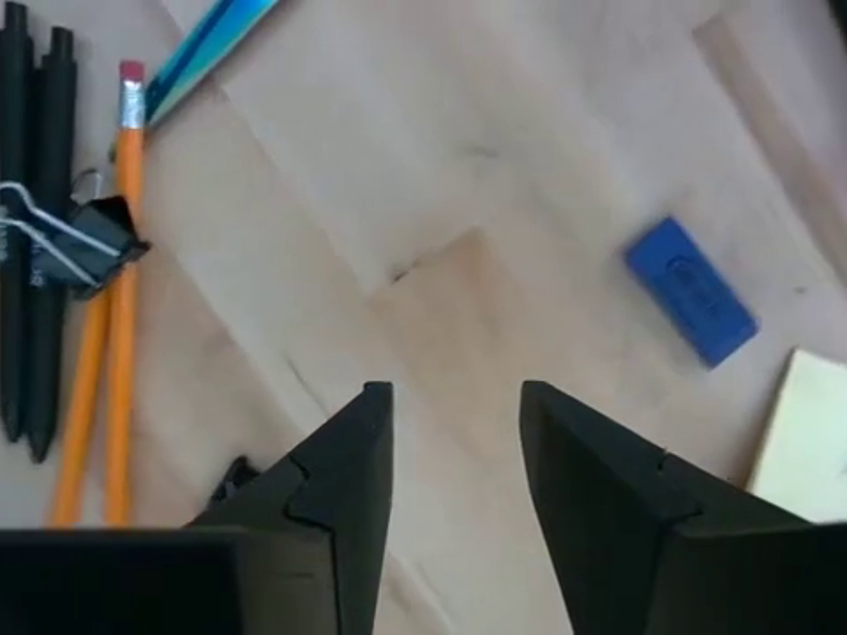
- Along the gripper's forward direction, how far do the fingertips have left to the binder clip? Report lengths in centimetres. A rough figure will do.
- Roughly 8 cm ahead of the tips.
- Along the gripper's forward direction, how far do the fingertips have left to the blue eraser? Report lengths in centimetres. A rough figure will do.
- Roughly 8 cm ahead of the tips.
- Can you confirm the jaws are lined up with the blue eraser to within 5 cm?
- No
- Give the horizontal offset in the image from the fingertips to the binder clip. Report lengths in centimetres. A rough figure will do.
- From here, 11 cm to the left.
